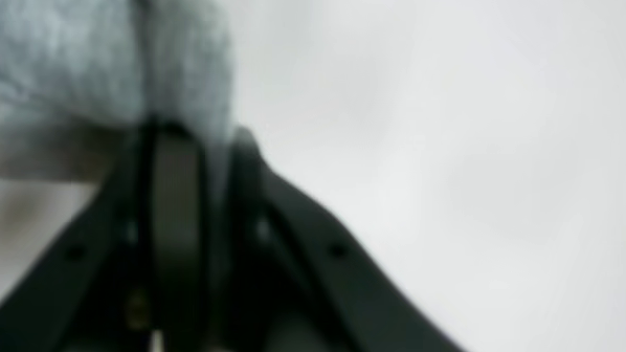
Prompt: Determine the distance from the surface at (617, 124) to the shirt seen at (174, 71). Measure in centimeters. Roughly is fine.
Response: 16 centimeters

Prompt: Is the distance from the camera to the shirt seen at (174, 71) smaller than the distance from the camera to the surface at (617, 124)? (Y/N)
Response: Y

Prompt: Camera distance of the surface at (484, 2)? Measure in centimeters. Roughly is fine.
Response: 19 centimeters

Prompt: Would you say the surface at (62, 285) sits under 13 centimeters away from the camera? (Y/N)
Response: Y

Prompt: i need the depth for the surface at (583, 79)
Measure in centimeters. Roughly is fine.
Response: 20 centimeters

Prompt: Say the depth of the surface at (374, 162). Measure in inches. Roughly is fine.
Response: 7 inches

